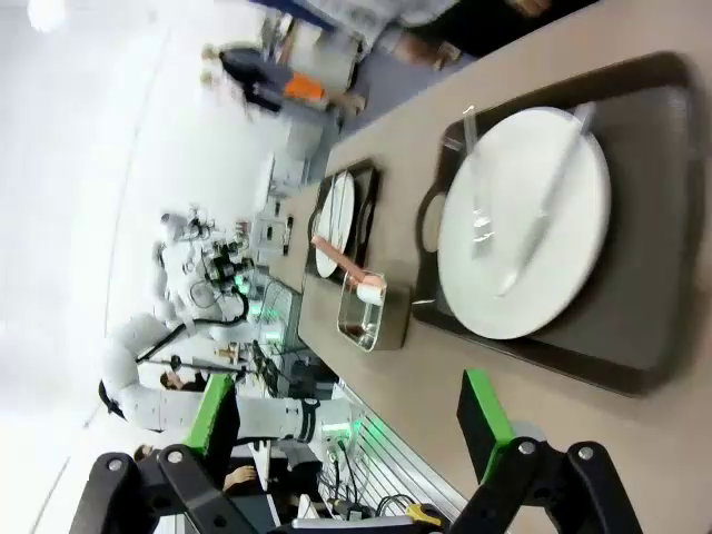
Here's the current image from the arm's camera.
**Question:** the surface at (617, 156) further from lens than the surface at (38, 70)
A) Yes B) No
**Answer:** B

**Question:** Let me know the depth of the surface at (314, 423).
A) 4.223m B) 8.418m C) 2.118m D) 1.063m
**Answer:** D

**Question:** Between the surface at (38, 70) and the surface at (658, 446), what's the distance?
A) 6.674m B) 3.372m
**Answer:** A

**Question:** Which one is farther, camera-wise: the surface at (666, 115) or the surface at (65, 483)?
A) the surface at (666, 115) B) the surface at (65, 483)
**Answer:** B

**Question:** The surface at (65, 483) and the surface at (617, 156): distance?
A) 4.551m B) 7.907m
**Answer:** A

